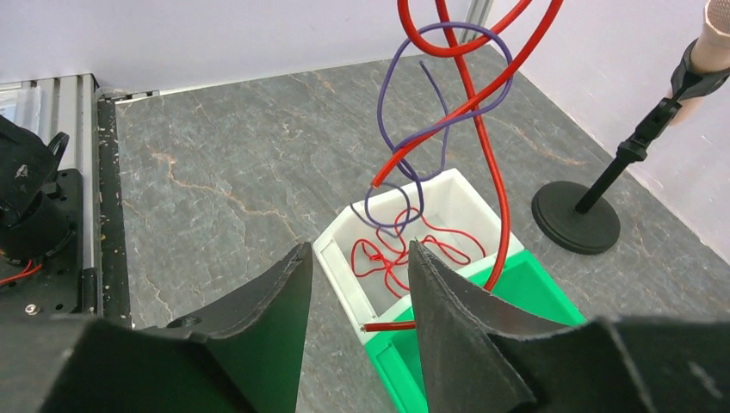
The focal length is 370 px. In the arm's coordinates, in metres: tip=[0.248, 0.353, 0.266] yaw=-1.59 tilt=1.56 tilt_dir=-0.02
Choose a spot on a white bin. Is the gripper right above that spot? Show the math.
White bin: pixel (344, 262)
Spot straight below the gripper: (327, 394)
Gap right in the picture: about 0.009 m
Gap up in the picture: about 0.115 m
Picture right, in the arm's axes = (cos(yaw), sin(yaw)) = (cos(-1.59), sin(-1.59)) = (-0.019, -1.000)
Picture up, in the arm's axes = (-sin(yaw), cos(yaw)) = (1.000, -0.019)
Move = gap right * picture right + gap up * picture up = 0.009 * (-0.019, -1.000) + 0.115 * (1.000, -0.019) = (0.115, -0.011) m
New position = tip + move = (0.248, 0.353) + (0.115, -0.011) = (0.363, 0.342) m
Distance to move = sqrt(0.115^2 + (-0.011)^2) = 0.116 m
Lined up (within 0.02 m)? 0.116 >= 0.02, so no
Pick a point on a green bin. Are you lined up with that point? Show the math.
Green bin: pixel (524, 283)
Spot straight below the gripper: (327, 394)
Gap right in the picture: about 0.191 m
Gap up in the picture: about 0.096 m
Picture right, in the arm's axes = (cos(yaw), sin(yaw)) = (cos(-1.59), sin(-1.59)) = (-0.019, -1.000)
Picture up, in the arm's axes = (-sin(yaw), cos(yaw)) = (1.000, -0.019)
Move = gap right * picture right + gap up * picture up = 0.191 * (-0.019, -1.000) + 0.096 * (1.000, -0.019) = (0.092, -0.193) m
New position = tip + move = (0.248, 0.353) + (0.092, -0.193) = (0.340, 0.160) m
Distance to move = sqrt(0.092^2 + (-0.193)^2) = 0.214 m
Lined up (within 0.02 m)? 0.214 >= 0.02, so no
